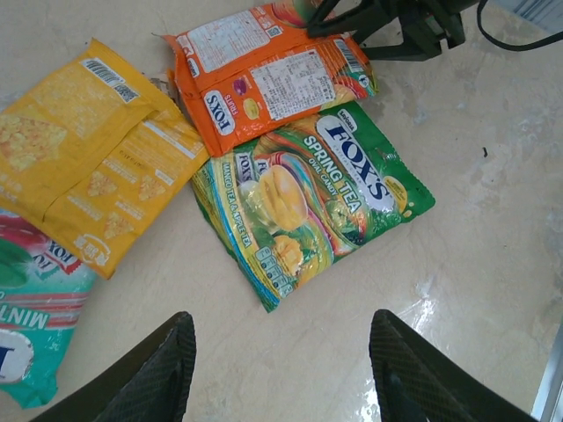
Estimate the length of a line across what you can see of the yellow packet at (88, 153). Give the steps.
Physical size ~ 13.8 cm
Edge pixels: (32, 223), (149, 81)
Size in the image = sqrt((149 - 32)**2 + (223 - 81)**2) = 184 px
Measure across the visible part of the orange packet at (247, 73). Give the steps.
Physical size ~ 15.8 cm
Edge pixels: (182, 99), (348, 34)
Size in the image = sqrt((348 - 182)**2 + (99 - 34)**2) = 178 px
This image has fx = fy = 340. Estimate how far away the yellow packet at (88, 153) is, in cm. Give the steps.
Depth = focal length * physical size / size in the image = 340 * 13.8 / 184 = 25.5 cm
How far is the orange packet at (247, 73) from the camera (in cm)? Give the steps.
Depth = focal length * physical size / size in the image = 340 * 15.8 / 178 = 30.2 cm
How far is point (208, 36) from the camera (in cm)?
30.9
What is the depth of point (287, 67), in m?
0.286
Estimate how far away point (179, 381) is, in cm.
8.8
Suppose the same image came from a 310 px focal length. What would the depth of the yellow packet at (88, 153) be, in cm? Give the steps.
Depth = focal length * physical size / size in the image = 310 * 13.8 / 184 = 23.2 cm
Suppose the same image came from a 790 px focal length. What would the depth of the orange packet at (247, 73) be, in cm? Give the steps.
Depth = focal length * physical size / size in the image = 790 * 15.8 / 178 = 70.1 cm
